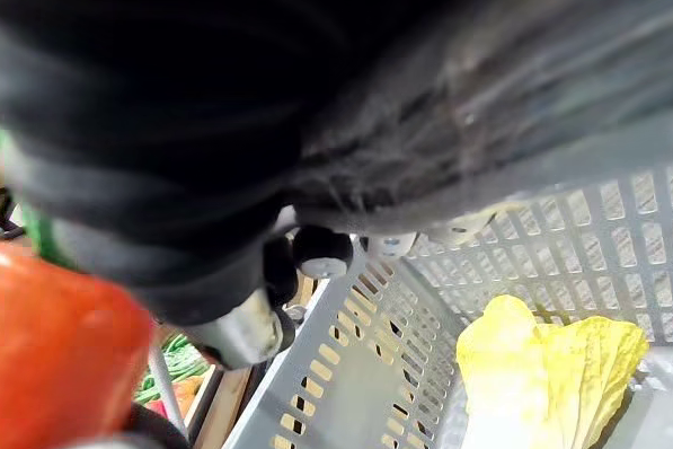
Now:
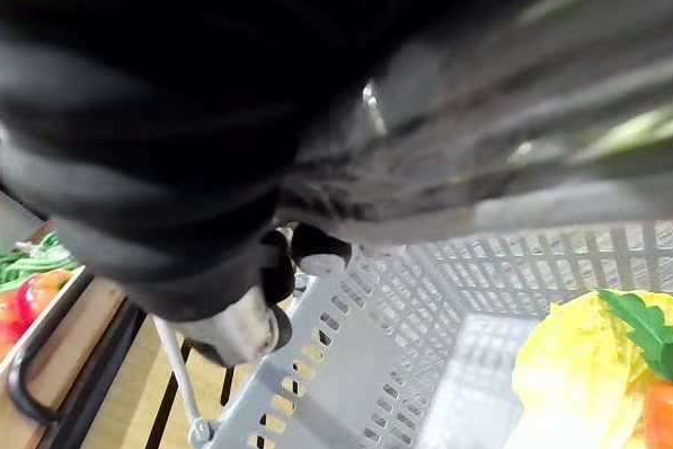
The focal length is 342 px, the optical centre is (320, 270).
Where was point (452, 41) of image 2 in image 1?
on the gripper
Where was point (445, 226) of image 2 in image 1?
moved
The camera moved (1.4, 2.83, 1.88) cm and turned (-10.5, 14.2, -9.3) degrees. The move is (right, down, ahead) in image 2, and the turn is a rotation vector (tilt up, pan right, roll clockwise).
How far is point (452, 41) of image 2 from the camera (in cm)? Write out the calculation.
Same point in image 1: it moves with the camera, so can't triangulate
Depth ≈ 5.1 cm
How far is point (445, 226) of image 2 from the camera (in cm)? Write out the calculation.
Same point in image 1: it moved, so can't triangulate
Depth ≈ 7.3 cm
